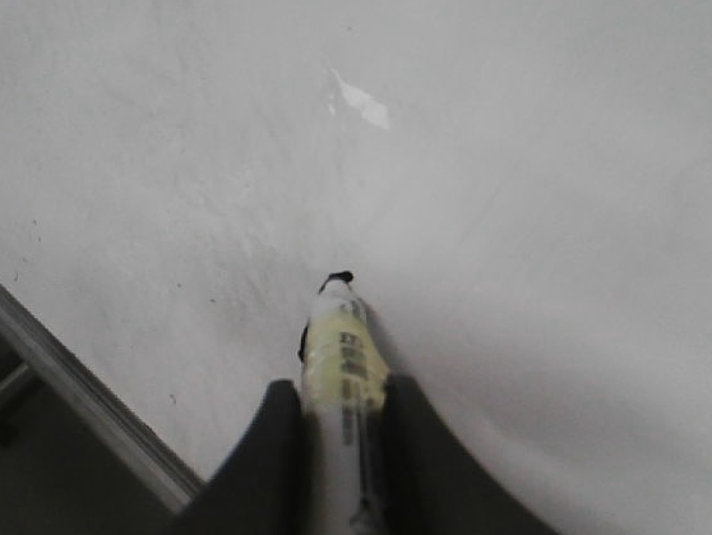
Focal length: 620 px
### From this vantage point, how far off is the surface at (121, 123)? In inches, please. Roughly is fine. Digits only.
9

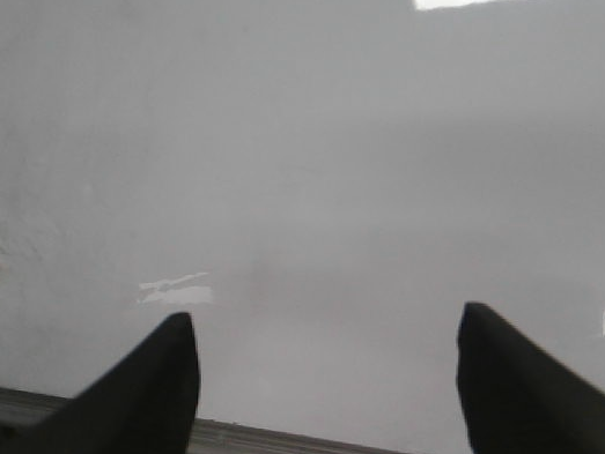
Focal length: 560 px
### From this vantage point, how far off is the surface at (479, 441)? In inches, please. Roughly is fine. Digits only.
4

